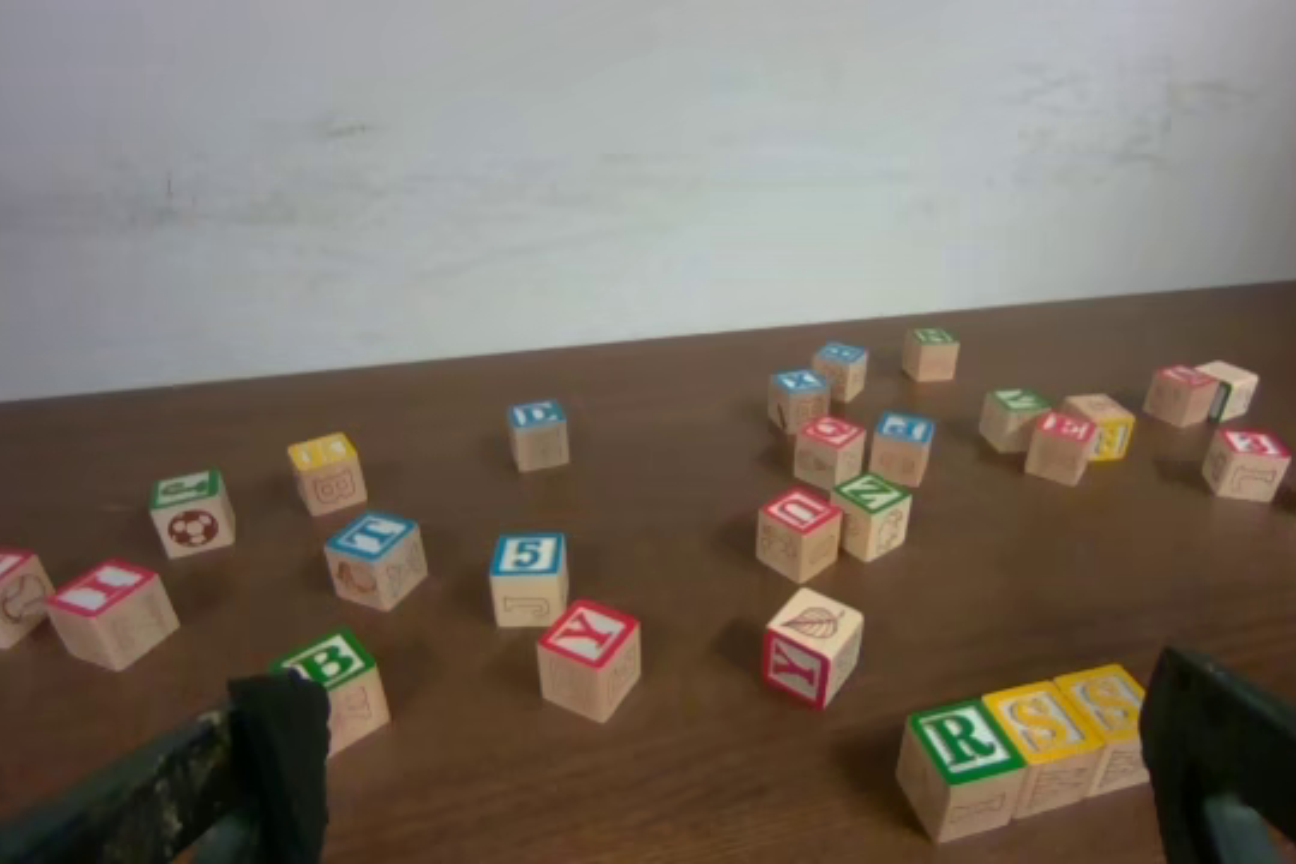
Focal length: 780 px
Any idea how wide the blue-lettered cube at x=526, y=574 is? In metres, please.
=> 0.033
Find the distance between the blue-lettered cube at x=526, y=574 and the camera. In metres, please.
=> 0.339
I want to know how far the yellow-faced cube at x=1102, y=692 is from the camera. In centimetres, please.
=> 28.6
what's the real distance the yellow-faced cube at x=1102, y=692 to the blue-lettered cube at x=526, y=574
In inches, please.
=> 9.2
